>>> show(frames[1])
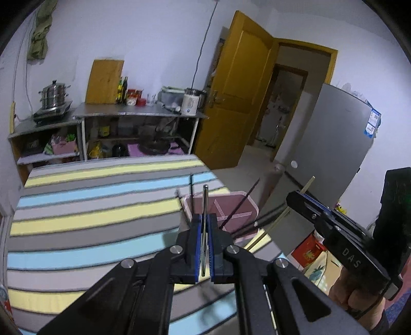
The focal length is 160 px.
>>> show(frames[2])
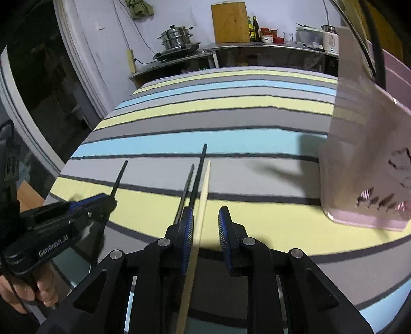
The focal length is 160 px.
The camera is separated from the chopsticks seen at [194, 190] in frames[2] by 151 millimeters.
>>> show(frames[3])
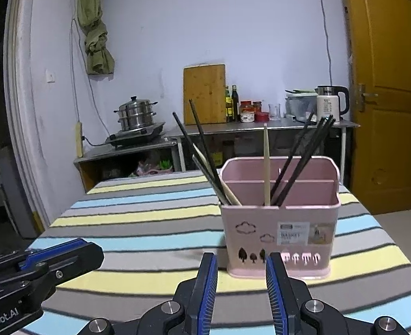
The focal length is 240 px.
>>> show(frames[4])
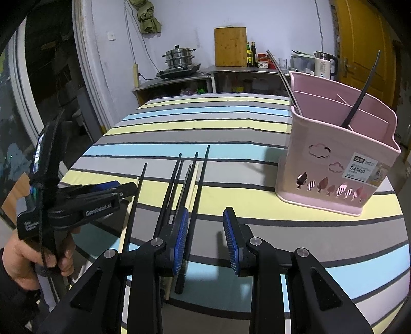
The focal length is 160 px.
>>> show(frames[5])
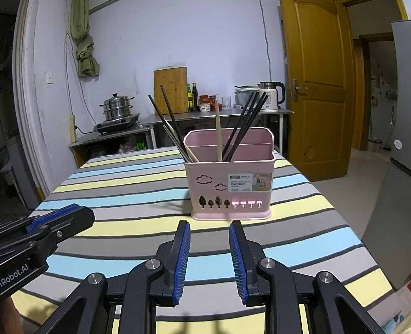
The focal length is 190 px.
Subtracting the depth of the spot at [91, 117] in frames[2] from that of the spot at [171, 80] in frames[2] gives -1033 millimeters.
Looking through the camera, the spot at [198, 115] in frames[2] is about 242 millimeters away.
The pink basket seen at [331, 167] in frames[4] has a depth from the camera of 121 millimeters.
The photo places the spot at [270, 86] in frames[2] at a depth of 274 millimeters.
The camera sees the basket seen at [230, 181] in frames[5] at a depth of 302 millimeters.
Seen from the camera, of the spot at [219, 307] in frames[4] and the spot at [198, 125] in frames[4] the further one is the spot at [198, 125] in frames[4].
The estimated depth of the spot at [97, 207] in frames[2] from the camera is 136 millimeters.
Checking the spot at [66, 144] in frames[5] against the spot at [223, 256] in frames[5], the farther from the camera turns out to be the spot at [66, 144] in frames[5].
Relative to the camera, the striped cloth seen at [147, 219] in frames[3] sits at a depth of 505 millimeters.
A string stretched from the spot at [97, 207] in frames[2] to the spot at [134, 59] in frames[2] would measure 1422 millimeters.
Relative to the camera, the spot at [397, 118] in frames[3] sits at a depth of 1274 millimeters.
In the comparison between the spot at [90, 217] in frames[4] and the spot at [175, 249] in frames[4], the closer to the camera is the spot at [175, 249] in frames[4].
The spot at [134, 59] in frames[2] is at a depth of 1009 millimeters.
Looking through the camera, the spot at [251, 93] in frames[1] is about 1615 millimeters away.
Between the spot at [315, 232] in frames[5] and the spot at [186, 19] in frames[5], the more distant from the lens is the spot at [186, 19] in frames[5].
